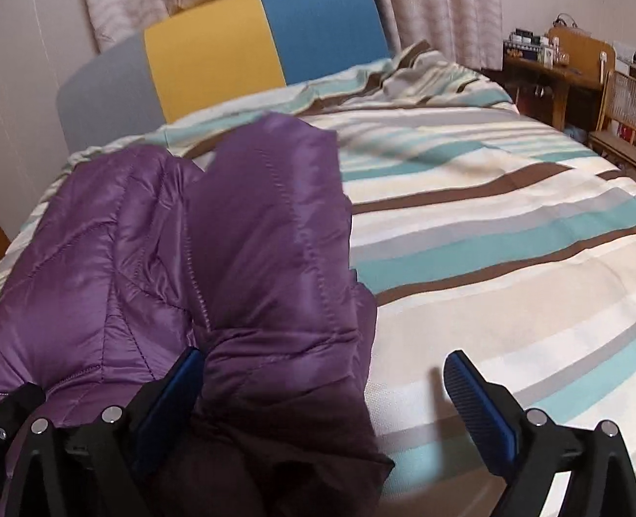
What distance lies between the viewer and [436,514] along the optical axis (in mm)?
75

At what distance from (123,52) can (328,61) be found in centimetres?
67.3

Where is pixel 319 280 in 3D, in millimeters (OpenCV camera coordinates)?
(1, 8, 112)

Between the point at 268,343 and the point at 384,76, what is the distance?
832 mm

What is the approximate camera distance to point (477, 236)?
7.11 inches

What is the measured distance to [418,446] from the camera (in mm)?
98

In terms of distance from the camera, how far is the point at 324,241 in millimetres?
120

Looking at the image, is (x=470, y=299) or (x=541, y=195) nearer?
(x=470, y=299)

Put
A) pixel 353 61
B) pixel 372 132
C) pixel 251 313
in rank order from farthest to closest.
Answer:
pixel 353 61, pixel 372 132, pixel 251 313

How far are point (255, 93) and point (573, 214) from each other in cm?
87.6

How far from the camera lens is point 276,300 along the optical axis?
0.109 meters

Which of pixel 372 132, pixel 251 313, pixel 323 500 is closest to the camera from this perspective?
pixel 323 500

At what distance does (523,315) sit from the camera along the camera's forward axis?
0.431 ft

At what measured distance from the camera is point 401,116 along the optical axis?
1.095 feet

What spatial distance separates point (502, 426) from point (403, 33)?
1.212 meters

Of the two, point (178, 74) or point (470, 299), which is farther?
point (178, 74)

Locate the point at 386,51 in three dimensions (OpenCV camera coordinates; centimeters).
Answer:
(23.2, -72.1, 84.2)

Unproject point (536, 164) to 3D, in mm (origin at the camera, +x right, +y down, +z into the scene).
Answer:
(201, -91, 216)

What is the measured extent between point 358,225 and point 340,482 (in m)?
0.163

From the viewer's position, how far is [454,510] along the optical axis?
74 millimetres

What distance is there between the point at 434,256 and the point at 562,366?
0.329 feet

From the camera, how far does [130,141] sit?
724 millimetres

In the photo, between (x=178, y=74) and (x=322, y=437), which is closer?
(x=322, y=437)
